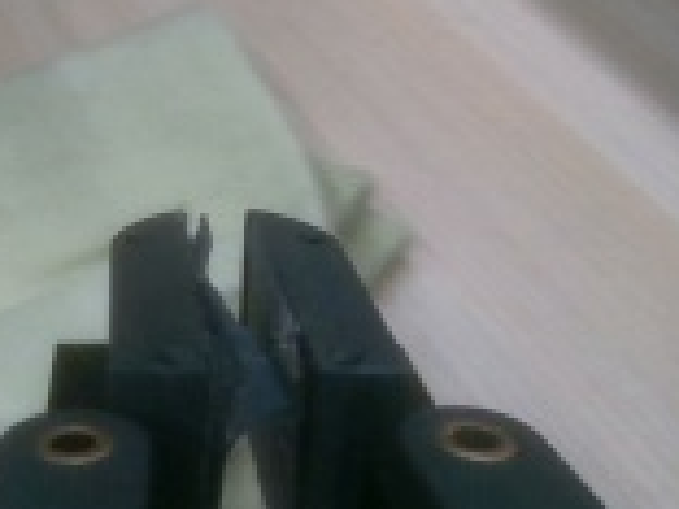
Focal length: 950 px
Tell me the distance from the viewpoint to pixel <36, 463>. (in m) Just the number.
0.063
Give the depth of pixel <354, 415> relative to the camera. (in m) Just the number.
0.072
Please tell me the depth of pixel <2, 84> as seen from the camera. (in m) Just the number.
0.200
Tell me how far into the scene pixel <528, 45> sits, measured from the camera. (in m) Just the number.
0.212
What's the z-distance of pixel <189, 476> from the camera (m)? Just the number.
0.070
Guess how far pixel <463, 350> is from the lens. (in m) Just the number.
0.171
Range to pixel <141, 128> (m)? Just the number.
0.192
